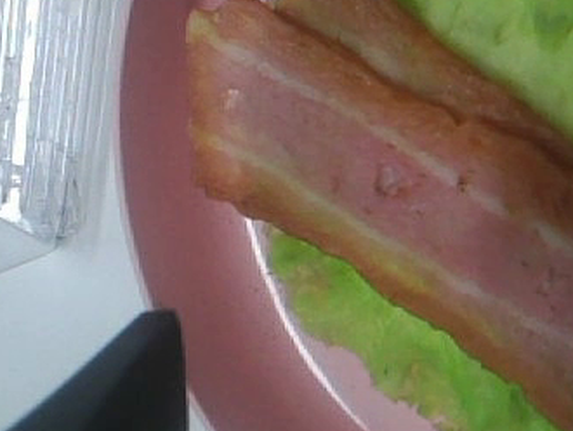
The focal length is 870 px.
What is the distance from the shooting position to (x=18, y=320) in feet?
1.09

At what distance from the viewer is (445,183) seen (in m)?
0.17

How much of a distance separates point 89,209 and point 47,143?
28 millimetres

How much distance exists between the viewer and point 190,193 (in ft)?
0.79

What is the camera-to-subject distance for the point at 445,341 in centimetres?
18.8

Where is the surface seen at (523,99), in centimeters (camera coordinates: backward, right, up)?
(-16.3, 4.6, 2.2)

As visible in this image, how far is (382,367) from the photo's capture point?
0.20 metres

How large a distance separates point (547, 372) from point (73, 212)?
0.600 ft

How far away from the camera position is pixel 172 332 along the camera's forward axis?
116 millimetres

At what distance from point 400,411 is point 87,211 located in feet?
0.43

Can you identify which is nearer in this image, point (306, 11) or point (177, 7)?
point (306, 11)

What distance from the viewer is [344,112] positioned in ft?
0.61

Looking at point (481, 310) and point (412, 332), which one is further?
point (412, 332)

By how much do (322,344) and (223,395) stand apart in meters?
0.03

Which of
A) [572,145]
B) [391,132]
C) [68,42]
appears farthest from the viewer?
[68,42]

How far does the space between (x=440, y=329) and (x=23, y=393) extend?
0.676 ft

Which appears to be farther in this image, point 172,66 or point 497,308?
point 172,66

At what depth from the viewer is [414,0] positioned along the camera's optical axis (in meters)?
0.18

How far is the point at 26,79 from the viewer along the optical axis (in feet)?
1.00

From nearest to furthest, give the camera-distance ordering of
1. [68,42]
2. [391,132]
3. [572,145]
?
[572,145] → [391,132] → [68,42]

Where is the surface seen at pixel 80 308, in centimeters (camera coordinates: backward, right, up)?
(-30.7, -6.9, -3.1)

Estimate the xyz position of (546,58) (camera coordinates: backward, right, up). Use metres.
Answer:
(-0.159, 0.049, 0.030)

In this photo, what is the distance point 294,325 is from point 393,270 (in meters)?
0.06
